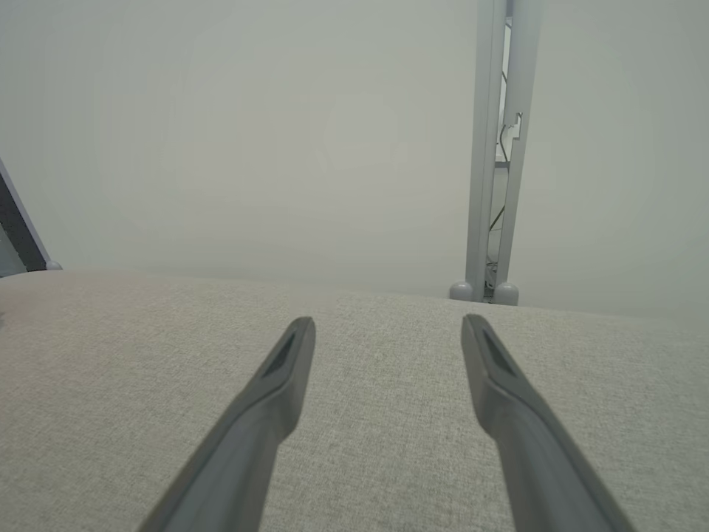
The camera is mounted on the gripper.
1. Depth to the surface at (81, 483), please. (Unit: mm)
Approximately 181 mm
2. Depth to the surface at (108, 261), please. (Unit: mm)
Approximately 866 mm
3. Depth to the surface at (13, 93), please. (Unit: mm)
Approximately 752 mm
4. Depth to the surface at (330, 165), please. (Unit: mm)
Approximately 617 mm
5. Depth to the surface at (366, 304), please. (Unit: mm)
Approximately 339 mm
